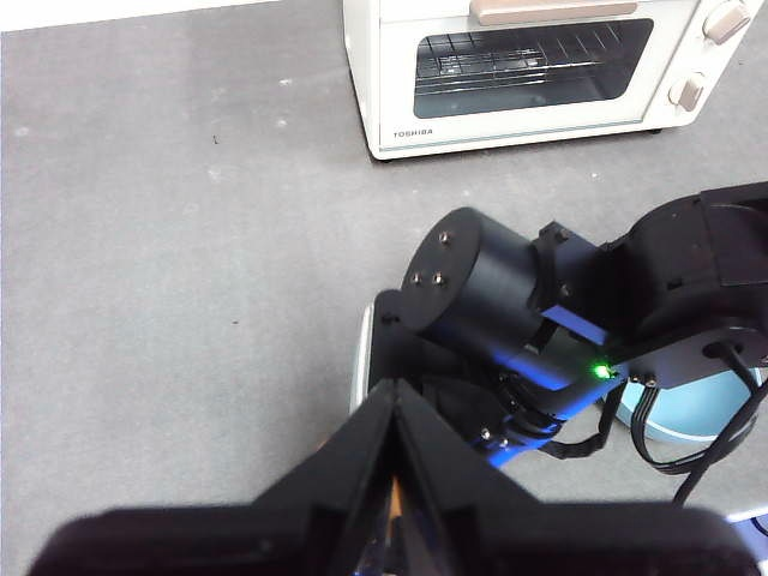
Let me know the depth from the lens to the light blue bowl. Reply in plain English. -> Depth: 0.433 m.
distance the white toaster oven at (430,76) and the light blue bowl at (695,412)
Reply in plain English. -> About 0.362 m apart.
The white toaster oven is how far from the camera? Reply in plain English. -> Looks like 0.496 m.
